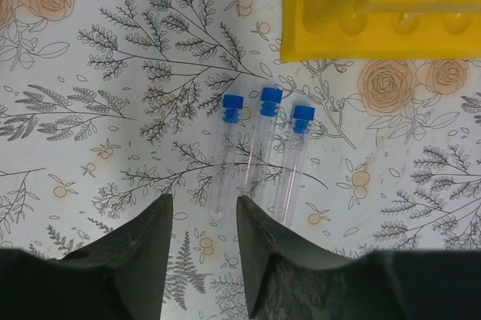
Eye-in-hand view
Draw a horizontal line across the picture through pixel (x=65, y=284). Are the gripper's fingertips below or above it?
Above.
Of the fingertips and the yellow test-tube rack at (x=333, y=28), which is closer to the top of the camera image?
The yellow test-tube rack at (x=333, y=28).
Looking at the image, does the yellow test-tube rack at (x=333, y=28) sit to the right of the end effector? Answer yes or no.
Yes.
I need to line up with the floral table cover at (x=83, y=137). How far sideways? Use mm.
Left by 80 mm.
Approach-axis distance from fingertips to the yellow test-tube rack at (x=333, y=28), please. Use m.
0.092 m.
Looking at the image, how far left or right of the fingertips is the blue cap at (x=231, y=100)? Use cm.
Right by 1.7 cm.
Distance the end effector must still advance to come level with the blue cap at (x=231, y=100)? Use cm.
6.5 cm.
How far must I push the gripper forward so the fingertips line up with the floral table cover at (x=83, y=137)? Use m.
0.057 m.
